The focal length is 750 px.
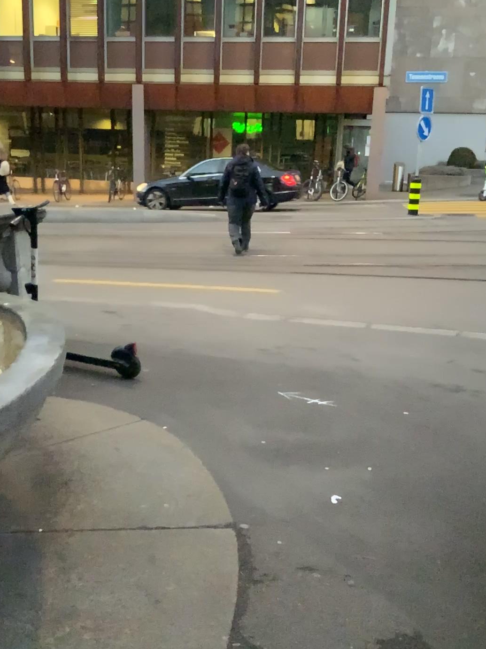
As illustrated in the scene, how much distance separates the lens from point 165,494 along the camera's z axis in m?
3.45

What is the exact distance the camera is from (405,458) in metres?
3.89

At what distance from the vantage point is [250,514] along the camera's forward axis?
10.8 ft

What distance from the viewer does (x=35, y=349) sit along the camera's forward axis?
2842 mm

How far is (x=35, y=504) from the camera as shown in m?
3.26

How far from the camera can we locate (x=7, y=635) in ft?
7.84

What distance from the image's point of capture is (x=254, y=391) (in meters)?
4.89

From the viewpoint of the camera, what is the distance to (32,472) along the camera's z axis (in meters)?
3.56

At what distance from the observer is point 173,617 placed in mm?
2531

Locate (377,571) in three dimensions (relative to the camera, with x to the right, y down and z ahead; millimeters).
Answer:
(514, 946, 2875)

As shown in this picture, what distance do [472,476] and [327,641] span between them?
1527mm

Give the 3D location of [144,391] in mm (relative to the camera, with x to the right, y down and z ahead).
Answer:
(-637, 437, 4842)

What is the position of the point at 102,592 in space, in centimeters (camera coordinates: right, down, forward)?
(-50, 96, 265)
